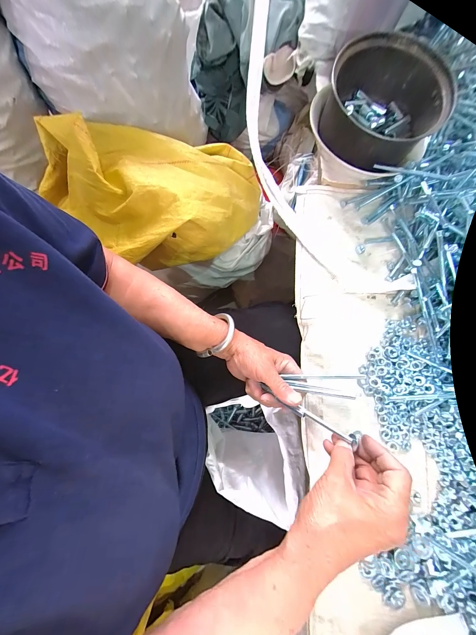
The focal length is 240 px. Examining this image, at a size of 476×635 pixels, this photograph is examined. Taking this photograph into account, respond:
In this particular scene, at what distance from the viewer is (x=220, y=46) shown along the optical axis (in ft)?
1.700

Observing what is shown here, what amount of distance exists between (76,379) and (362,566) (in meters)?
0.398

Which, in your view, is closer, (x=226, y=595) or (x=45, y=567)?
(x=45, y=567)

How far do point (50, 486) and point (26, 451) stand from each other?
0.030m

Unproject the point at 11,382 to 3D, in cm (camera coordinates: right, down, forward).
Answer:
(-14.4, 4.1, 15.2)

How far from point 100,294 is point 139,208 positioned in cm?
22.1

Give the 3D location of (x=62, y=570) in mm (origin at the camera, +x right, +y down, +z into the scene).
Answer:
(-113, 163, 155)

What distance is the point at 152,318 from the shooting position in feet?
1.088

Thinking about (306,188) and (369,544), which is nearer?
(369,544)

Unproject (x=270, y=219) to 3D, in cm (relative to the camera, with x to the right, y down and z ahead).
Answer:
(7.8, -23.5, 57.6)

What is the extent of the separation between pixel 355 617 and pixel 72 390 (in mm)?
415

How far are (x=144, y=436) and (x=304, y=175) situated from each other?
62.4 centimetres

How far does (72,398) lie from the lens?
184 millimetres

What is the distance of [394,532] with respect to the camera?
0.636ft

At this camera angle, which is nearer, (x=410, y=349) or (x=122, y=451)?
(x=122, y=451)

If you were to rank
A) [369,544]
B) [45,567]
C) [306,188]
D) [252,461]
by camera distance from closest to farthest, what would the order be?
[45,567] < [369,544] < [306,188] < [252,461]

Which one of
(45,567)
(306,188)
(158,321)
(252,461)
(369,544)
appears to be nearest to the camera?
(45,567)

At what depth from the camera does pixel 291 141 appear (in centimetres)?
64.3

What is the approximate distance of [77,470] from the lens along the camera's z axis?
0.554ft

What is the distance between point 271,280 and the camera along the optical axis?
2.404ft

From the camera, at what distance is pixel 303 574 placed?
193 mm

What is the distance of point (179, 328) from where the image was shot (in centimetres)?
33.7

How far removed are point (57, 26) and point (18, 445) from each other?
1.581 feet
